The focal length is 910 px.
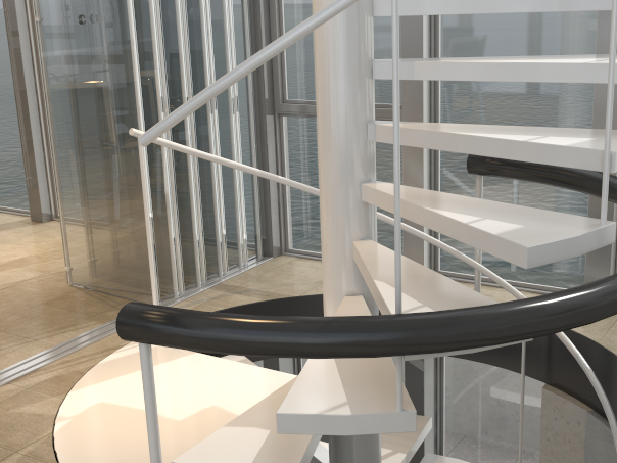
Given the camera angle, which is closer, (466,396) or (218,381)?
(218,381)

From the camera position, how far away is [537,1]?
291cm

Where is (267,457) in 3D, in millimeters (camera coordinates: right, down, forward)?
(-114, 626, 2502)

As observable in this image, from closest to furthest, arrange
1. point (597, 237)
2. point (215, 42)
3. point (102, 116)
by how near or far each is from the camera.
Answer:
point (597, 237) → point (102, 116) → point (215, 42)

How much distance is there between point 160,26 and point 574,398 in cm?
245

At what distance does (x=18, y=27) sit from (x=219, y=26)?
5.78 ft

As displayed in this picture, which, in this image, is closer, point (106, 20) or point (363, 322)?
point (363, 322)

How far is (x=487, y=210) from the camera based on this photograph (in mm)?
2646

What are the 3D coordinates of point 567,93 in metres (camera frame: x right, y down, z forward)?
(1.15, -0.61, 4.01)

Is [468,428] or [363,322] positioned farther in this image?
[468,428]

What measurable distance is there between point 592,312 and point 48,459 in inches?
70.6

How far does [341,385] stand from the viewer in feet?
8.08

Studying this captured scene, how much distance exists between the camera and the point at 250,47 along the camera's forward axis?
468 centimetres

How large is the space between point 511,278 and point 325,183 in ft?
5.33

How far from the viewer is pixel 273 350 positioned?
2.12 metres

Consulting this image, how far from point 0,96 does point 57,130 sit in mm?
1854

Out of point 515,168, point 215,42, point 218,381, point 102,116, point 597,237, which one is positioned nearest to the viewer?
point 597,237

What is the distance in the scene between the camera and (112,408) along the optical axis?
329 centimetres

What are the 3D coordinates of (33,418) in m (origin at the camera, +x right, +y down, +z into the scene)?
(-0.98, 0.67, 3.24)

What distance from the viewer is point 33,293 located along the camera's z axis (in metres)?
4.58

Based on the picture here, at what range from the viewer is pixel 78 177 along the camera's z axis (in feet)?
14.5

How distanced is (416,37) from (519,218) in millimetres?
1880

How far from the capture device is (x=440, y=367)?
15.7ft
